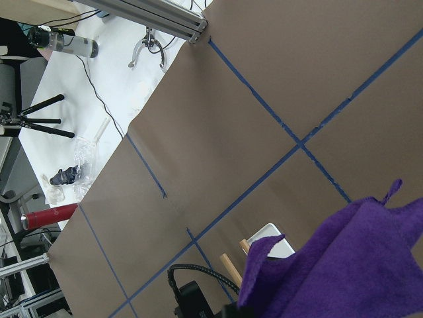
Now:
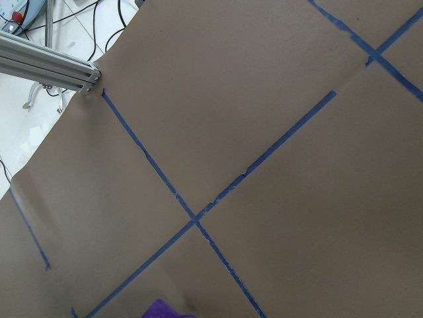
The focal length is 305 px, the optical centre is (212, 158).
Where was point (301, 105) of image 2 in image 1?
[410, 27]
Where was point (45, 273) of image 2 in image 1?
[162, 200]
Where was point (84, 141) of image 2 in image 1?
[193, 85]
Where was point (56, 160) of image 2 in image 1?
[168, 105]
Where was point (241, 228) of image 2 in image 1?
[346, 147]
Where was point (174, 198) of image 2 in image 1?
[280, 127]
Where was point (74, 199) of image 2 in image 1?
[185, 137]
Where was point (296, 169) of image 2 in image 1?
[403, 88]
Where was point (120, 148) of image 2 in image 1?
[227, 87]
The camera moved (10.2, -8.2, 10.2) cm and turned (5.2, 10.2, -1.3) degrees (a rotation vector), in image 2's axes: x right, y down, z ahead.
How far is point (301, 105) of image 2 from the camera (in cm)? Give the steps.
Match in image 1: (410, 27)
Lens distortion: small
Without the rotation = (410, 27) rotated by (-5.2, -10.2, 1.3) degrees = (338, 72)
Shift in x = 338 - 301 = 37 px
Pixels from centre = 338 - 212 = 126 px
Depth = (focal length * move right - pixels from centre * move ahead) / shift = (305 * 10.2 - 126 * 10.2) / 37 = (3111 - 1285.2) / 37 = 1825.8 / 37 = 49.3 cm
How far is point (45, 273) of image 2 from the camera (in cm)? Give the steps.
Match in image 1: (162, 200)
Lens distortion: small
Without the rotation = (162, 200) rotated by (-5.2, -10.2, 1.3) degrees = (101, 230)
Shift in x = 101 - 45 = 56 px
Pixels from centre = 101 - 212 = -111 px
Depth = (focal length * move right - pixels from centre * move ahead) / shift = (305 * 10.2 - (-111) * 10.2) / 56 = (3111 - (-1132.2)) / 56 = 4243.2 / 56 = 75.8 cm
